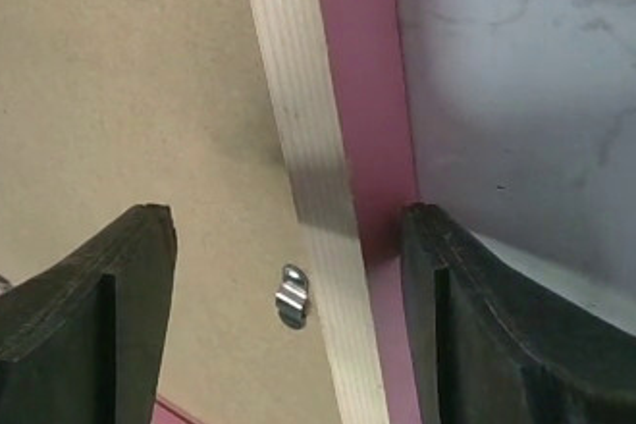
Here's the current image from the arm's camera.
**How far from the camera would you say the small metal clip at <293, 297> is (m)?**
0.184 m

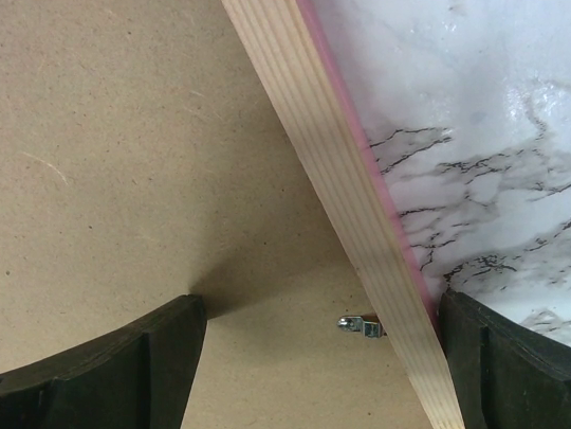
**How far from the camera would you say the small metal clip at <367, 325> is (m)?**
0.156 m

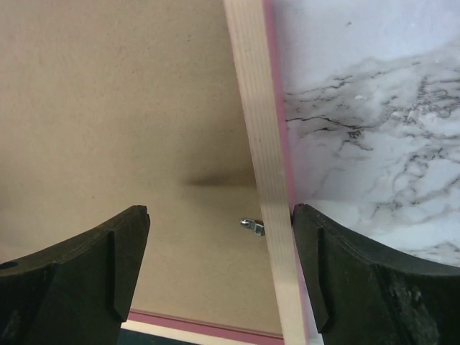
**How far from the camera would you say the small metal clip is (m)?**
0.179 m

